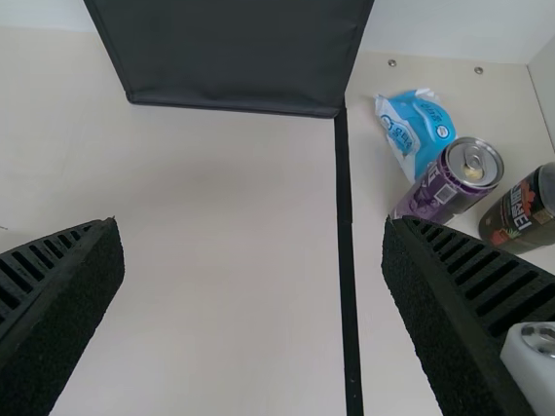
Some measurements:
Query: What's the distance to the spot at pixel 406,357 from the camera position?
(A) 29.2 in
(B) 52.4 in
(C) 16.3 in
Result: (C) 16.3 in
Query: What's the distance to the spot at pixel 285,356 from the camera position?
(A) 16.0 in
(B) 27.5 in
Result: (A) 16.0 in
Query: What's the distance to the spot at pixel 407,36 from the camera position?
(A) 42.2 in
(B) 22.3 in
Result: (B) 22.3 in
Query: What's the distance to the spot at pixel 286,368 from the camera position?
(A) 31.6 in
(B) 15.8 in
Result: (B) 15.8 in
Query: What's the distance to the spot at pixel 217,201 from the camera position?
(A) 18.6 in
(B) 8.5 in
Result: (A) 18.6 in
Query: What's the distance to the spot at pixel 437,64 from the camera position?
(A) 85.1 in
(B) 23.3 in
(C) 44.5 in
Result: (B) 23.3 in
